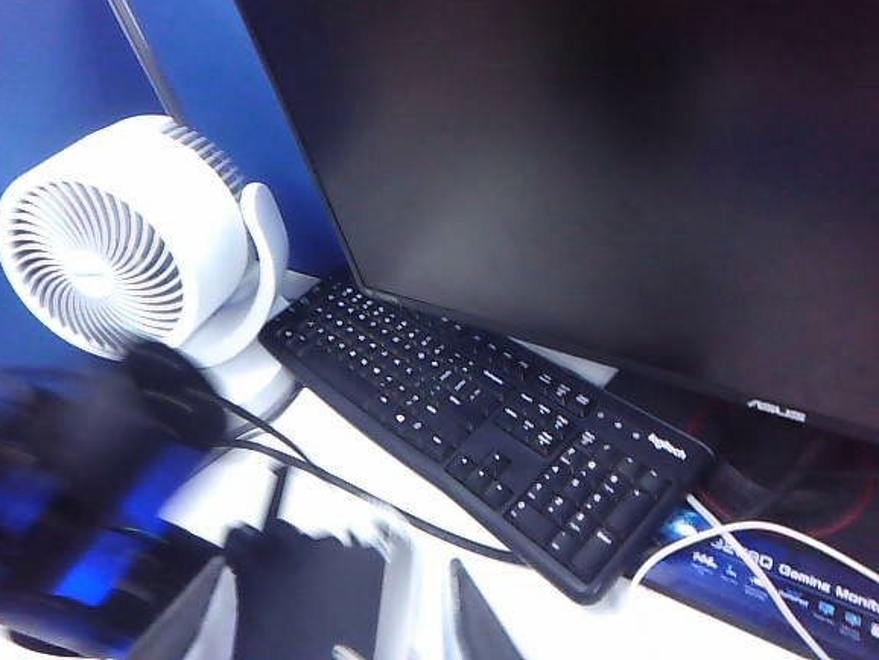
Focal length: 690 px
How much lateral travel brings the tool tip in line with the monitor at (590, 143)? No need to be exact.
Right 0.09 m
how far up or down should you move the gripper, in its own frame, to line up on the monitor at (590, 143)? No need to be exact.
Down 0.03 m
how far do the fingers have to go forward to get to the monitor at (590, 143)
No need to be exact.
0.26 m
